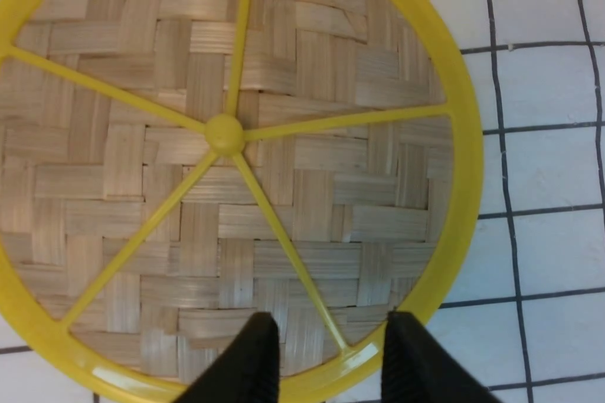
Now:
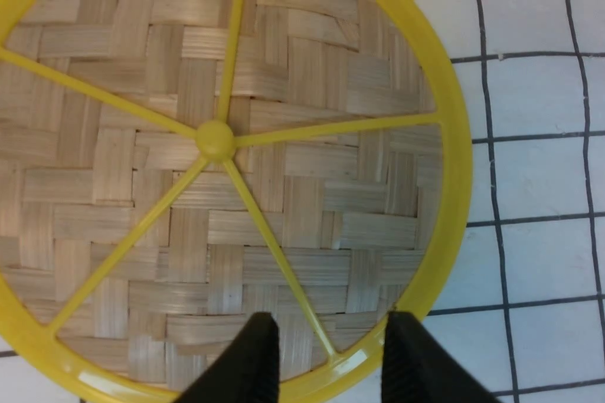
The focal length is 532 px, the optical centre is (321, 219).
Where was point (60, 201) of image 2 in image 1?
[72, 197]
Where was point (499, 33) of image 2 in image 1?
[509, 23]
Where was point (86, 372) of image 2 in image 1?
[99, 366]
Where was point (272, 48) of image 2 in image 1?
[281, 41]
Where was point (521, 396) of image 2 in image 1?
[534, 389]
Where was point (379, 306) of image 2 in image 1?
[390, 299]
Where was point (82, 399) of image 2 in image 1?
[95, 393]
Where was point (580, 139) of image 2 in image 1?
[592, 129]
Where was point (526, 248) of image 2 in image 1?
[539, 239]
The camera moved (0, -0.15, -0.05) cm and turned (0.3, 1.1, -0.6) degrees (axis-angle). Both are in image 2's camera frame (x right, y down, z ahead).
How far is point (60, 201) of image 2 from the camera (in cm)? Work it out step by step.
In image 1: (72, 197)
Lens distortion: small
Without the rotation = (72, 197) rotated by (-0.3, -1.1, 0.6) degrees = (60, 197)
Shift in y = 197 - 201 = -4 px, too small to triangulate
Depth ≈ 20.0 cm
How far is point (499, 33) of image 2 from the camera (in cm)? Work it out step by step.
In image 1: (509, 23)
Lens distortion: small
Without the rotation = (509, 23) rotated by (-0.3, -1.1, 0.6) degrees = (499, 29)
Shift in y = 29 - 33 = -4 px, too small to triangulate
Depth ≈ 24.9 cm
